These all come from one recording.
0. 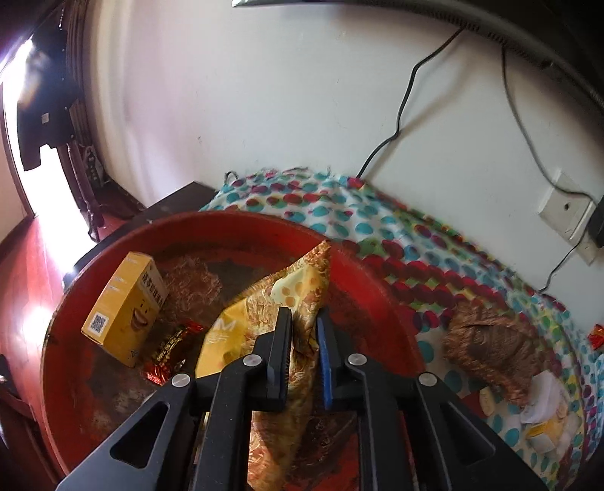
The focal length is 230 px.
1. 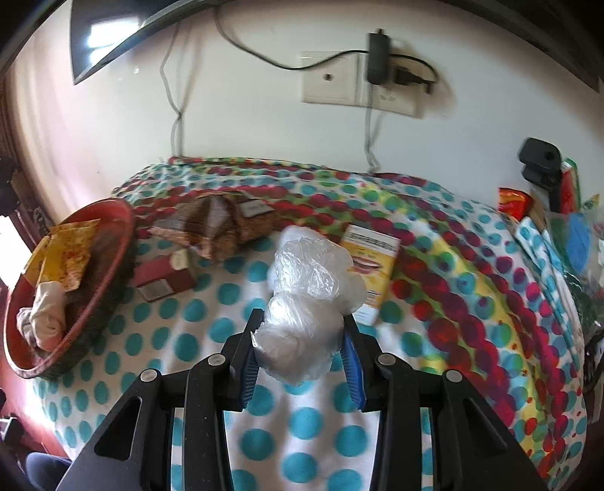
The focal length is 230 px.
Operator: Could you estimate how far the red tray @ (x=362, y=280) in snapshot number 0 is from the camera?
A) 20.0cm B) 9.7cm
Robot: A
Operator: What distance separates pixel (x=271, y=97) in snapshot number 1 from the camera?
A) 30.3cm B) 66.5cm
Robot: A
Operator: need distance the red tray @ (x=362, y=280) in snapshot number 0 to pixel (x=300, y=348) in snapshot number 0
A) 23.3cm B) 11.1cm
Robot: B
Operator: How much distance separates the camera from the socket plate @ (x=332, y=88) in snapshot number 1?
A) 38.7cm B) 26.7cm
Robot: B
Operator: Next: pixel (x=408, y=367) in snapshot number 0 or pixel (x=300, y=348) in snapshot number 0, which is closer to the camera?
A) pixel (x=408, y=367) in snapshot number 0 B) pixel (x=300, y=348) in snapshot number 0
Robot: B
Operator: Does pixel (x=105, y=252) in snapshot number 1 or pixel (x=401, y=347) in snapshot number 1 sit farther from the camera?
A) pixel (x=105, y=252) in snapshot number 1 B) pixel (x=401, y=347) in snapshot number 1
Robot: A
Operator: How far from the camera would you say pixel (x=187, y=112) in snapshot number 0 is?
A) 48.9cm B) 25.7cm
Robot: A
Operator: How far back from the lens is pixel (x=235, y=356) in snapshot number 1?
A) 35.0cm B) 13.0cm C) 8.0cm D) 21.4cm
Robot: C
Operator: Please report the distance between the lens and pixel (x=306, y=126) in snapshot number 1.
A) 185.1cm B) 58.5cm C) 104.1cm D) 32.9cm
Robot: D
